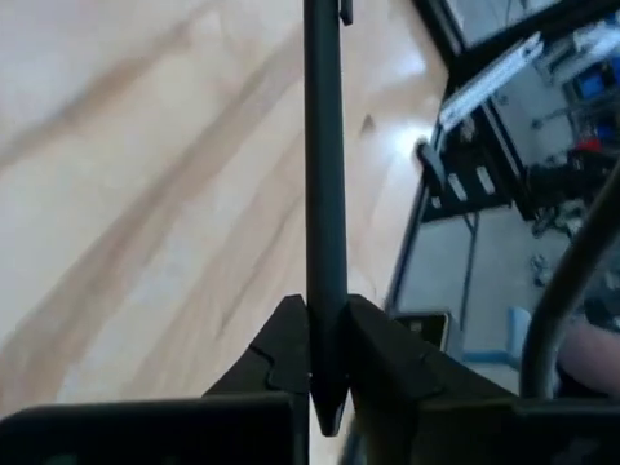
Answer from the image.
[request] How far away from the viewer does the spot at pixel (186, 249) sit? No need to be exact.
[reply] 19 cm
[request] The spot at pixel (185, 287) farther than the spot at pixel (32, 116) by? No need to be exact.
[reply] 3 cm
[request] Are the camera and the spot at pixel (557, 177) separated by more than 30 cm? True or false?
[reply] True
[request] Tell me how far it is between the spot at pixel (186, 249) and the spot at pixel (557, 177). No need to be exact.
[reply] 62 cm
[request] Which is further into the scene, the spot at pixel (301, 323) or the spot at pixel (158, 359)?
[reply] The spot at pixel (158, 359)
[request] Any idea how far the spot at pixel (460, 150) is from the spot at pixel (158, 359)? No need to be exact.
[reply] 56 cm
